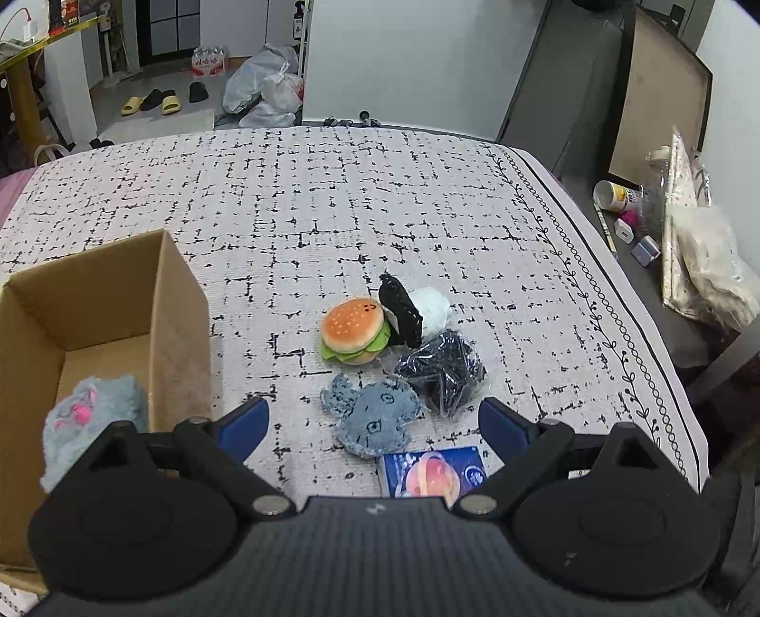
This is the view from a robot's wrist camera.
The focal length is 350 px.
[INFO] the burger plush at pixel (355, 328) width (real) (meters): 0.051
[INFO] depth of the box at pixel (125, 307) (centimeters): 21.4
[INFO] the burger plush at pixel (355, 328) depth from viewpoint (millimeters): 250
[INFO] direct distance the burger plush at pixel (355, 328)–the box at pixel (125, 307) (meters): 0.175
